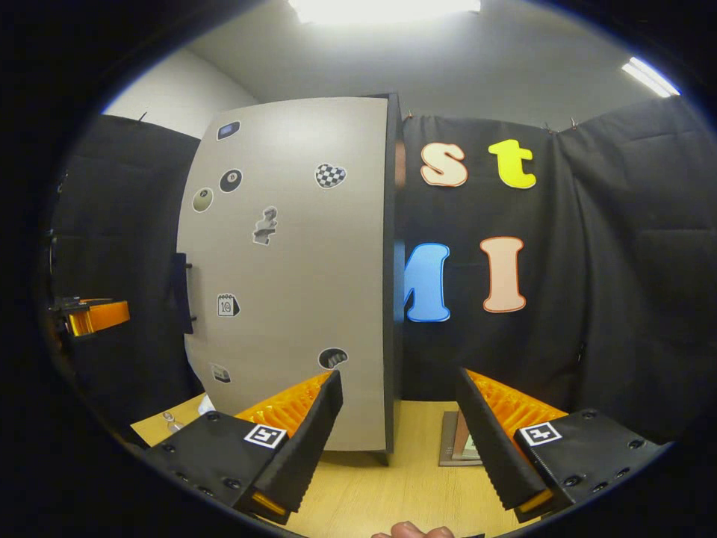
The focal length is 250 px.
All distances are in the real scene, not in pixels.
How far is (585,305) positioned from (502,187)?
24.57 inches

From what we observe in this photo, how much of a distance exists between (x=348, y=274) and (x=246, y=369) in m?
0.27

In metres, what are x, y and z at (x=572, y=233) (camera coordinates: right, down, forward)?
(0.809, -0.167, 0.631)

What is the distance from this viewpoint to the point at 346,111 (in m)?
0.34

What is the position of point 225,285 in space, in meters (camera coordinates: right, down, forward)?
(-0.224, 0.029, 0.353)

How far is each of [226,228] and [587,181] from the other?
1191 mm

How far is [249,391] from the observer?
0.36 meters

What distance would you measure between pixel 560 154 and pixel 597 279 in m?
0.70

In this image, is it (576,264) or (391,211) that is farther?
(576,264)

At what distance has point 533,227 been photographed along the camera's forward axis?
730 millimetres

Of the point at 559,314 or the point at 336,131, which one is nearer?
the point at 336,131

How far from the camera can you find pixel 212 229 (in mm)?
348

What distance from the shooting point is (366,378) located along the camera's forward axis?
363 millimetres

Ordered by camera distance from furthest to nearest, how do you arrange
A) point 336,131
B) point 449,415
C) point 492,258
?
point 492,258
point 449,415
point 336,131

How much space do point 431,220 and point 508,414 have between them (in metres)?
0.83

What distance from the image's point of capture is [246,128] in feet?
1.11

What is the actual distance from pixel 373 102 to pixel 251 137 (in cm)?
23.4

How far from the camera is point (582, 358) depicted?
0.49 meters

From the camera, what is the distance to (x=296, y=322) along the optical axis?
35.8cm

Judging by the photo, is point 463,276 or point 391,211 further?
point 463,276

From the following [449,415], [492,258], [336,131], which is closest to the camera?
[336,131]

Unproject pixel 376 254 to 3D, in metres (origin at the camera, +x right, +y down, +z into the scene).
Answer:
(0.027, -0.025, 0.355)

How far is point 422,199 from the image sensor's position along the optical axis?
2.750ft
